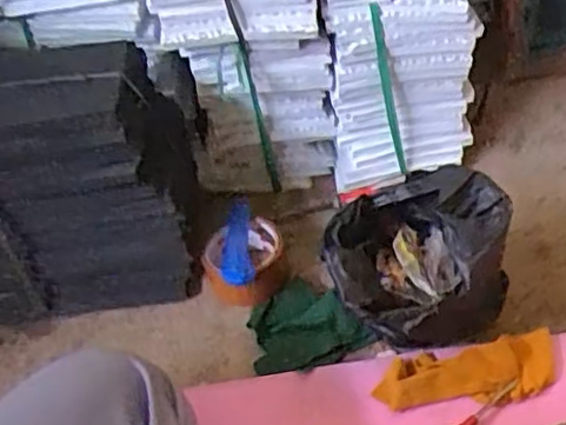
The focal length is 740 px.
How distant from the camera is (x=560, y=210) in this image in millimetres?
831

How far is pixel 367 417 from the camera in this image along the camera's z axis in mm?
684

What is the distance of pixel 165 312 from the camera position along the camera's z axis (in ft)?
2.712

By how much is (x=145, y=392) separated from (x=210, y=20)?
36.1 centimetres

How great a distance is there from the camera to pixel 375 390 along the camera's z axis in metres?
0.694

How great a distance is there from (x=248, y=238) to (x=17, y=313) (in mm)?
245

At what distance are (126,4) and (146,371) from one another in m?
0.400

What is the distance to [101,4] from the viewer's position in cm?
81.6

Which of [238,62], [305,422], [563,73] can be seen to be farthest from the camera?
[563,73]

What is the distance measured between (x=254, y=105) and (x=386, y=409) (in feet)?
1.189

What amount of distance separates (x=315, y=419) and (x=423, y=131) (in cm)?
36.7

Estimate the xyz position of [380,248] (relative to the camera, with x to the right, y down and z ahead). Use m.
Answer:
(0.096, 0.036, 0.723)

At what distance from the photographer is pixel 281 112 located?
0.850 meters

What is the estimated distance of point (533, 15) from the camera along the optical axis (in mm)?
985

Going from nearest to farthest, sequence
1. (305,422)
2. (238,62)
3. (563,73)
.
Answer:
(305,422) → (238,62) → (563,73)

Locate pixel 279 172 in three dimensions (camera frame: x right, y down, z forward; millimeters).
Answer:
(-2, -48, 925)

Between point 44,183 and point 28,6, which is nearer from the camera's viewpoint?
point 44,183

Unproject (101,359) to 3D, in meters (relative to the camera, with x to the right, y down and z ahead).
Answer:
(-0.138, 0.116, 0.605)

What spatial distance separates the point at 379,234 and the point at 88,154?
0.276m

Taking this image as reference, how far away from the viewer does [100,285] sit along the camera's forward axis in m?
0.817

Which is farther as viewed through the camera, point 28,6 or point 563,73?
point 563,73

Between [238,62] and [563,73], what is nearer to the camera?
[238,62]

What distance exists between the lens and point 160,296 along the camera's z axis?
0.829 metres
